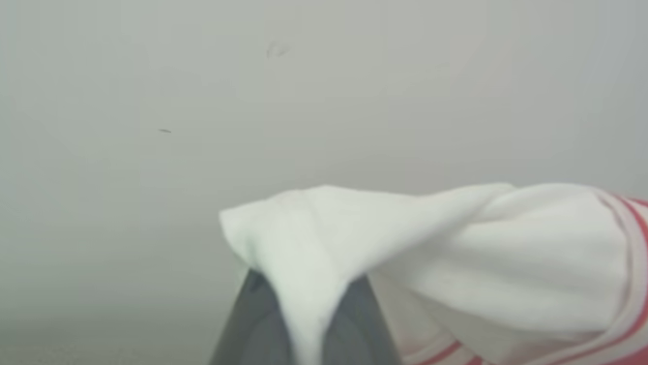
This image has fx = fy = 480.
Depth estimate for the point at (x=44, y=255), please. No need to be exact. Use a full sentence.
The point at (x=44, y=255) lies at roughly 558 mm from the camera.
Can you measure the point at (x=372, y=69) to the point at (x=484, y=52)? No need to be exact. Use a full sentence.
The point at (x=372, y=69) and the point at (x=484, y=52) sit about 117 mm from each other.
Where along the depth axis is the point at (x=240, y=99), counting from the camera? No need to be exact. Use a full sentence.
From the viewpoint of this photo, the point at (x=240, y=99) is 487 mm away.
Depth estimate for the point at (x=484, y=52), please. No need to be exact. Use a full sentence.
The distance from the camera to the point at (x=484, y=52) is 486 mm.
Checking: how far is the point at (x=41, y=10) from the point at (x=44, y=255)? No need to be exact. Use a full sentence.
In the real scene, the point at (x=41, y=10) and the point at (x=44, y=255) are separated by 287 mm, point to point.
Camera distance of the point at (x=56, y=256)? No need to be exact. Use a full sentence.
The distance from the camera to the point at (x=56, y=256) comes out to 561 mm.
